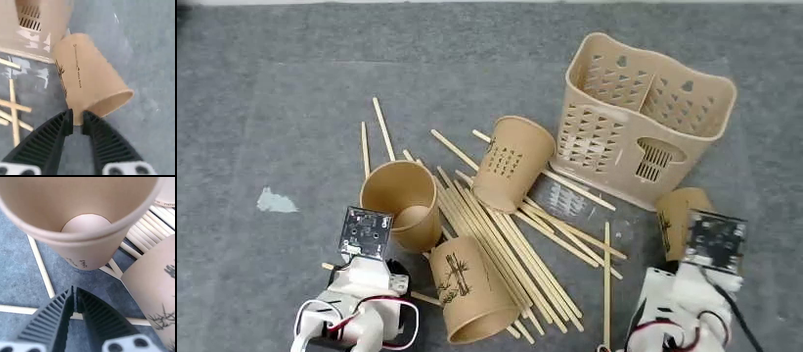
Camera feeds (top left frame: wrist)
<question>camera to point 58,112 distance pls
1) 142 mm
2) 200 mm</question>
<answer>2</answer>
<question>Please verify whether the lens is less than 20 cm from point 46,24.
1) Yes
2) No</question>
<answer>1</answer>
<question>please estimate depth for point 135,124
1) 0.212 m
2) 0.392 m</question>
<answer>1</answer>
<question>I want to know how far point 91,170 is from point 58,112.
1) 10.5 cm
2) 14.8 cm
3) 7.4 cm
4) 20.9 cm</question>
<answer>3</answer>
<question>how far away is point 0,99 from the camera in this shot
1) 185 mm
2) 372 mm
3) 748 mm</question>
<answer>1</answer>
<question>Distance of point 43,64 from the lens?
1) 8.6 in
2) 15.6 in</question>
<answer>1</answer>
